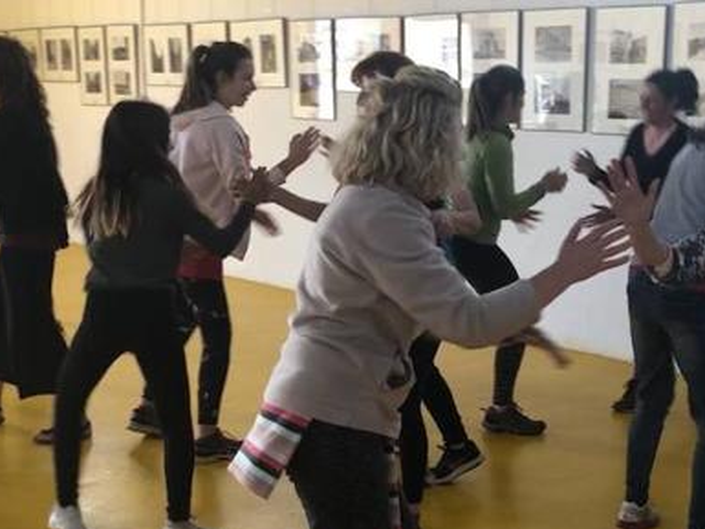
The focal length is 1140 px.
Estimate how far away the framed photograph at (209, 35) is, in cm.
913.3
